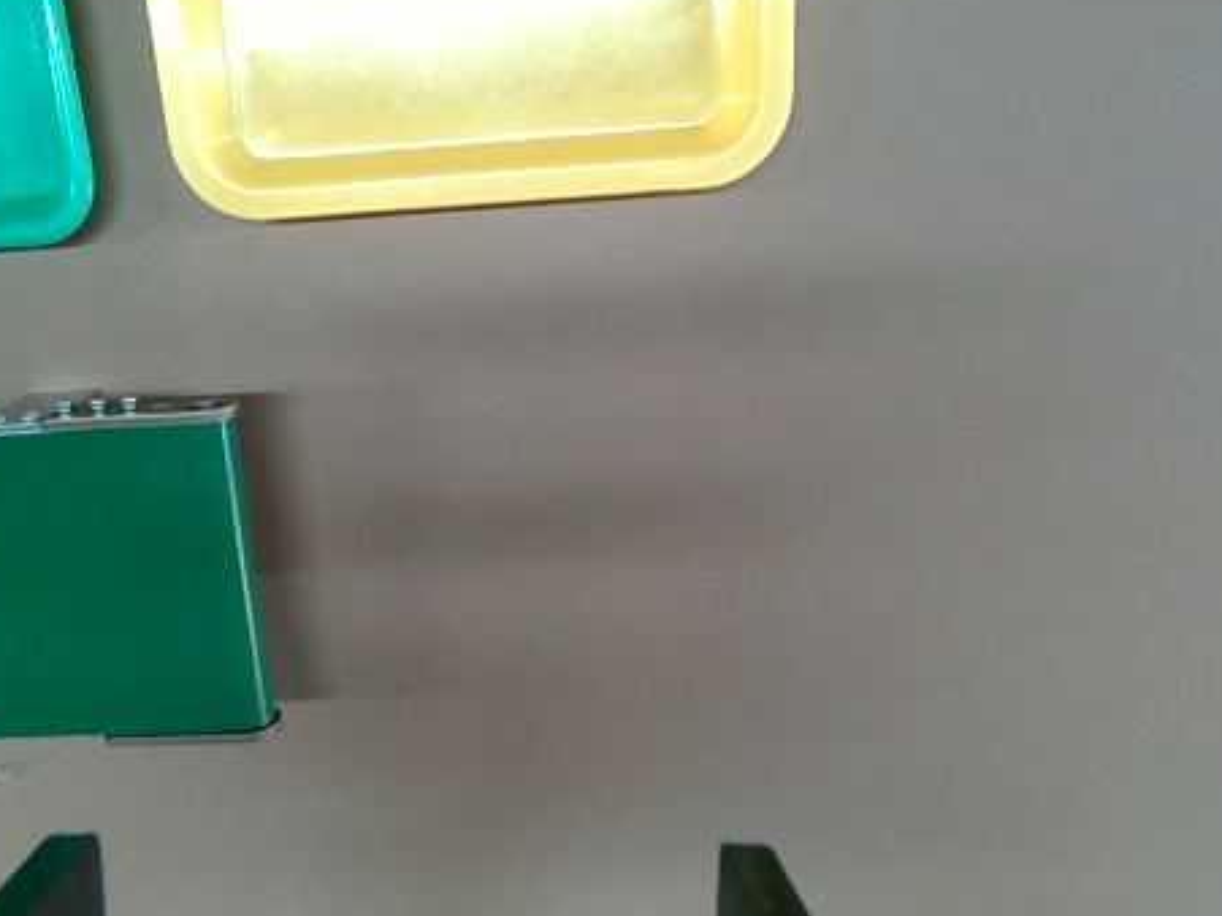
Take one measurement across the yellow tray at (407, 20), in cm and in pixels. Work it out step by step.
Physical size ≈ 26.6 cm
Edge pixels: (153, 25), (792, 25)
Size in the image = 792 - 153 = 639 px
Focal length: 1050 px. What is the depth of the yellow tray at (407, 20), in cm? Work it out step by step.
Depth = focal length * physical size / size in the image = 1050 * 26.6 / 639 = 43.7 cm
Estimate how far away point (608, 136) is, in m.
0.465
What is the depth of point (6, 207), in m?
0.479
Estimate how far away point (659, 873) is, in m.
0.594
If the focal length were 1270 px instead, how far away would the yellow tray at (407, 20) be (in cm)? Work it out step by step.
Depth = focal length * physical size / size in the image = 1270 * 26.6 / 639 = 52.9 cm
